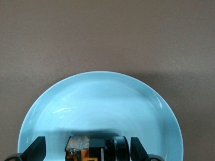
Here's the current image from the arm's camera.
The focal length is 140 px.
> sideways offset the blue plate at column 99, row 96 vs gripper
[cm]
right 1.3 cm
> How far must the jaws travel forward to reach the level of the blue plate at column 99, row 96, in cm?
0.9 cm
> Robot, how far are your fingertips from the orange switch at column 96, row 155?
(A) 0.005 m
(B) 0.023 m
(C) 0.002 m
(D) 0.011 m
(B)
